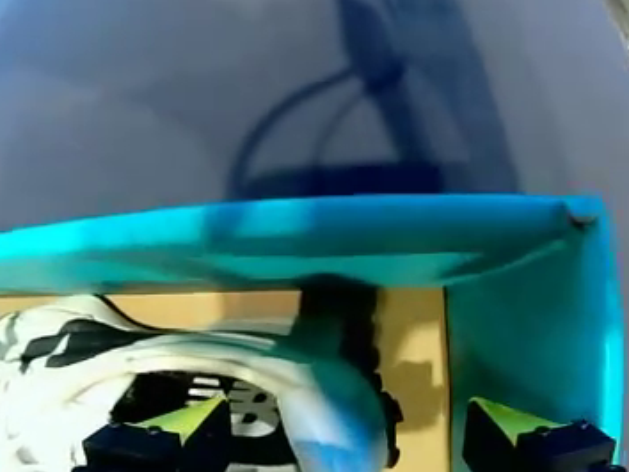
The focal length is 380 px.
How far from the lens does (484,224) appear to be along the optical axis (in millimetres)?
78

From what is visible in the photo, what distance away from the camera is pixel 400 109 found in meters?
0.234

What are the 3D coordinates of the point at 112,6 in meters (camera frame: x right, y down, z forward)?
(-0.199, -0.223, 0.274)

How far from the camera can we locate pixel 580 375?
75mm

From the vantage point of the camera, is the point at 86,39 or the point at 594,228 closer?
the point at 594,228

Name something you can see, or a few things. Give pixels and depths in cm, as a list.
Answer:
- cardboard floor [416,341]: 19.9 cm

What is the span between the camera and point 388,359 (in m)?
0.199

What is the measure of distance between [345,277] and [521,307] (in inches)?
2.76

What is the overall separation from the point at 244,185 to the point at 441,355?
6.12 inches

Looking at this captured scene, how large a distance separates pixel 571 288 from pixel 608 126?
0.805ft

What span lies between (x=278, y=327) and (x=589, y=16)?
399 millimetres

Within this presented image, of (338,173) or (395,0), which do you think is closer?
(338,173)

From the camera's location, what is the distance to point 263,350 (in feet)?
0.421

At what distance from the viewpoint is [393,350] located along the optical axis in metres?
0.200

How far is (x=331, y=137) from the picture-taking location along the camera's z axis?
232 millimetres

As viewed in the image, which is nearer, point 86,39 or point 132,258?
point 132,258

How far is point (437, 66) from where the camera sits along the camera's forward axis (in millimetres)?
240

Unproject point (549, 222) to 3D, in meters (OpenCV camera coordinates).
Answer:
(0.055, -0.004, 0.076)
